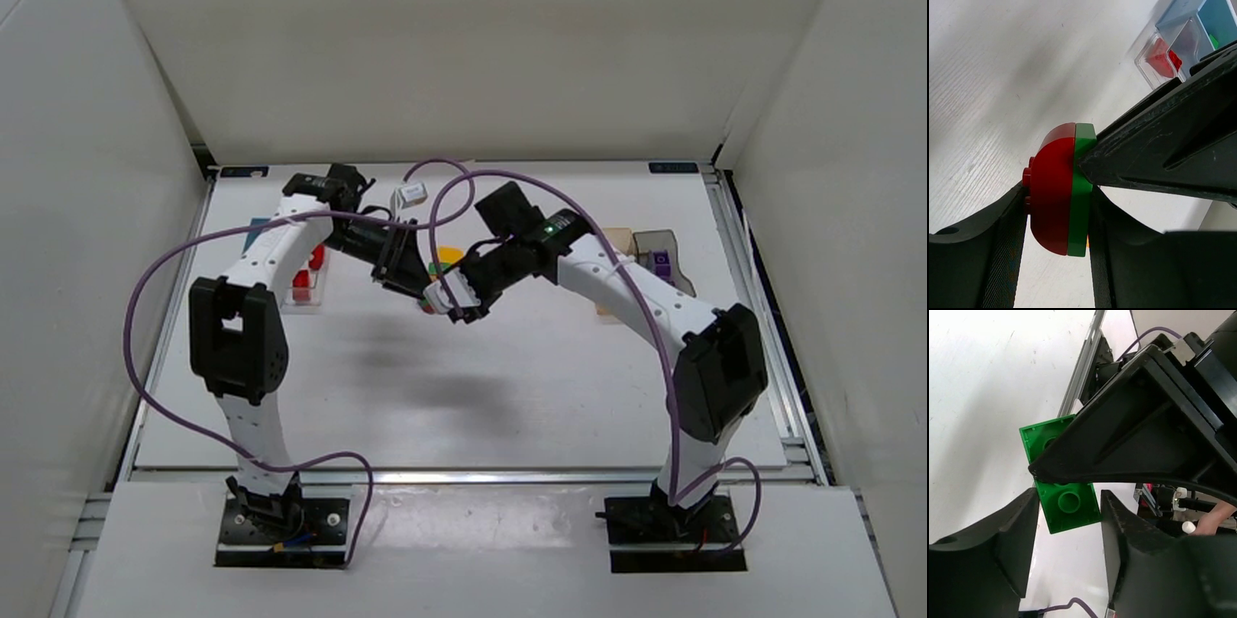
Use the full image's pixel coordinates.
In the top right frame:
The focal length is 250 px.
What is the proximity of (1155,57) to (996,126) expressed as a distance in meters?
0.27

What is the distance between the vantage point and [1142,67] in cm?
41.9

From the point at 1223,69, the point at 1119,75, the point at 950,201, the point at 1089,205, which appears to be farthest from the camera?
the point at 1119,75

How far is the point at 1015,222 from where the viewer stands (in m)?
0.10

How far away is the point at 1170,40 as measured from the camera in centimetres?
38.1

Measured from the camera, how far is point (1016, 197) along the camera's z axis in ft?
0.36

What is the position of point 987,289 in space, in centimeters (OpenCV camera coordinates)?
(-2.7, 3.8, 6.8)

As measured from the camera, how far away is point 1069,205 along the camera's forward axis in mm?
117

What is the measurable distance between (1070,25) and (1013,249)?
0.32 metres

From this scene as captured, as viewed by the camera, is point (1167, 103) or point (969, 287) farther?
point (1167, 103)

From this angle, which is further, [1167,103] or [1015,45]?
[1015,45]

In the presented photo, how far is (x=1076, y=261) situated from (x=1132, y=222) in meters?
0.34

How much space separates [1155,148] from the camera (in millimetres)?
102

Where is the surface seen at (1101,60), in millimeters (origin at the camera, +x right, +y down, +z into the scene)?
(26, -138, 372)

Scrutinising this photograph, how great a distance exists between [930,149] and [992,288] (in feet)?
0.78

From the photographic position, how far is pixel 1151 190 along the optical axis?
4.14 inches

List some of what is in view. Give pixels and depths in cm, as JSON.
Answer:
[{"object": "rounded red brick", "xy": [1051, 192], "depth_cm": 11.5}, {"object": "flat green brick", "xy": [1080, 192], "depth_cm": 11.5}]

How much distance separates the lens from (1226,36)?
0.45 meters
